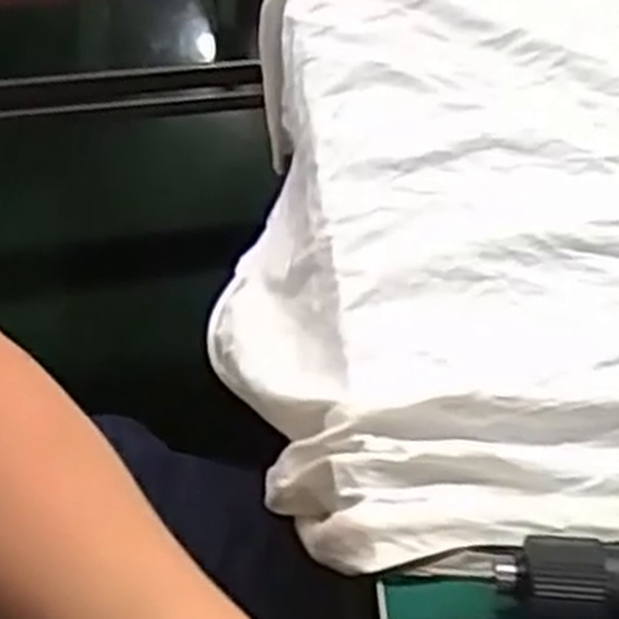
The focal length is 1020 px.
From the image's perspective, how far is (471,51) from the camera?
0.531m

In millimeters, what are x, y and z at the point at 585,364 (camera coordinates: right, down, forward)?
(115, 23, 436)

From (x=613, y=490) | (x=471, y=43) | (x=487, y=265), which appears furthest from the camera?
(x=471, y=43)

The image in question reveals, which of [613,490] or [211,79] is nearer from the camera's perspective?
[613,490]

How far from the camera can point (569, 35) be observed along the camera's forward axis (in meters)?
0.530

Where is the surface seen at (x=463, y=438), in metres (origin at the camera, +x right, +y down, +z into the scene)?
(0.063, 0.052, 0.426)

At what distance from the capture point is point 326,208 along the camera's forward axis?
0.493 metres

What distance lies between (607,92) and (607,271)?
10.4 cm

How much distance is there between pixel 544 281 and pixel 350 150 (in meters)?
0.114

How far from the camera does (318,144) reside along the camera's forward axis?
509 millimetres

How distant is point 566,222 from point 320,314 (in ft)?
0.401

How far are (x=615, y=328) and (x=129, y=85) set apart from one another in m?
0.897

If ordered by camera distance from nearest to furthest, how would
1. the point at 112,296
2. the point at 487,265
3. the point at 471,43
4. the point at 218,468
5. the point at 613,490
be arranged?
the point at 613,490, the point at 487,265, the point at 471,43, the point at 218,468, the point at 112,296

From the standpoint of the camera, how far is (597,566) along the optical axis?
380 millimetres

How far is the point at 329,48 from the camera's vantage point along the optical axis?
1.777ft

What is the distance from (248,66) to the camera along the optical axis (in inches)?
48.91

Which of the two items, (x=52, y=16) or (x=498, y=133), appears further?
(x=52, y=16)

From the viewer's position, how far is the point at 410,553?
409mm

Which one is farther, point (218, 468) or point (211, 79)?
point (211, 79)

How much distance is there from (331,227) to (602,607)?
8.05 inches

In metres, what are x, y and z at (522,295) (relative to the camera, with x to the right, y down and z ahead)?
(0.096, -0.007, 0.465)

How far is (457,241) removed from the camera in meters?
0.476

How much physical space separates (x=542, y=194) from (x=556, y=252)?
3.2 cm
